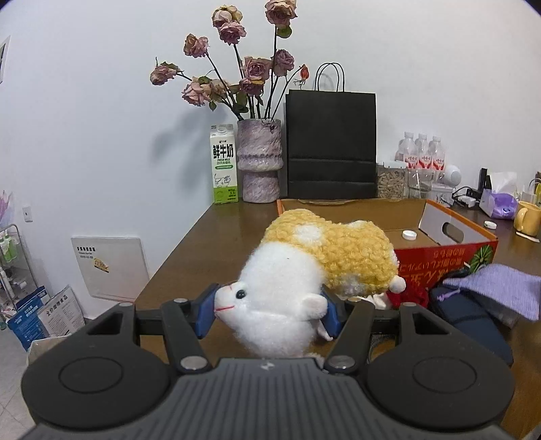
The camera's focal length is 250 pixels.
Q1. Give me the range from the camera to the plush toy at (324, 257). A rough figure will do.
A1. 6 inches.

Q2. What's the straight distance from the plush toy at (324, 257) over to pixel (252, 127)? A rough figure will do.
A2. 23 inches.

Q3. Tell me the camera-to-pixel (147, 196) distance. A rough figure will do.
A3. 34 inches.

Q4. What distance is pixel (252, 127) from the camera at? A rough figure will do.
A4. 25 inches.

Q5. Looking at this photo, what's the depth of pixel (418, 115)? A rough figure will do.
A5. 28 inches.

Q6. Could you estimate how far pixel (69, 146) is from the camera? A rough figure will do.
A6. 31 inches.

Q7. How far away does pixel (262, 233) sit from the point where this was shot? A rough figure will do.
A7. 20 inches.

